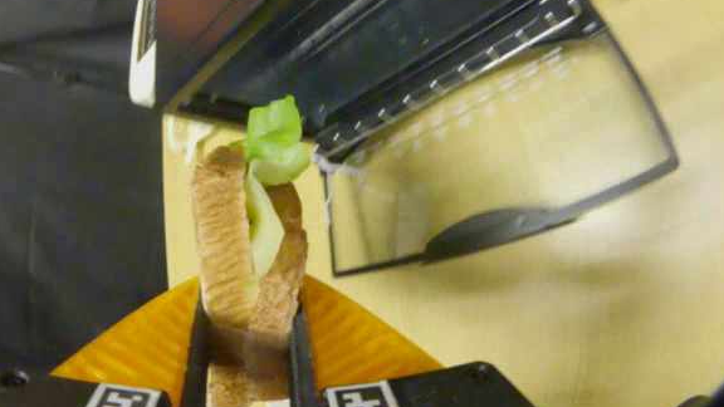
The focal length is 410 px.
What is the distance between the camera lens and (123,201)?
37.11 inches

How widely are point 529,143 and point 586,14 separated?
11.3 centimetres

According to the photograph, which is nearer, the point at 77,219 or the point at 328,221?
the point at 328,221

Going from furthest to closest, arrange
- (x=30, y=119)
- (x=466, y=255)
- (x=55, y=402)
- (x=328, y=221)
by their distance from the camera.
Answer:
1. (x=30, y=119)
2. (x=328, y=221)
3. (x=466, y=255)
4. (x=55, y=402)

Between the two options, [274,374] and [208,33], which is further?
[208,33]

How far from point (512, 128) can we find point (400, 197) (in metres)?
0.117

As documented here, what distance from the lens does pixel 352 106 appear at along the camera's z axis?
1.124 ft

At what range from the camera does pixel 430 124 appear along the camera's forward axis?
33.5cm

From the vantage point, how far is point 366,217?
37.8 centimetres

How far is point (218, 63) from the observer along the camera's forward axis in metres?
0.201

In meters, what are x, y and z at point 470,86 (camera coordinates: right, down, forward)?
(0.090, -0.100, 0.308)

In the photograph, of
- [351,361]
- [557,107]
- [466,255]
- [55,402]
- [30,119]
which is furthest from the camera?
[30,119]

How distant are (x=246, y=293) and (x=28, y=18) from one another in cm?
87.0

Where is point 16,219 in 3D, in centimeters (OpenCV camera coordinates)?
(-83.3, 9.2, 76.3)

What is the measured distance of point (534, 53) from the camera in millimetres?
271

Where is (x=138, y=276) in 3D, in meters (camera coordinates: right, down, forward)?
(-0.586, 0.256, 0.996)

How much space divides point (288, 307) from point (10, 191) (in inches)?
40.69

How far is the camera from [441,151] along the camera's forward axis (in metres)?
0.330

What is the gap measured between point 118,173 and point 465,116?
929mm

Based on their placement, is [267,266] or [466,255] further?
[466,255]

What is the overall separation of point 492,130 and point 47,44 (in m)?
0.885

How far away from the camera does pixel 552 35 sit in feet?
0.785

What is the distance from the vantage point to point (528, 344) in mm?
279
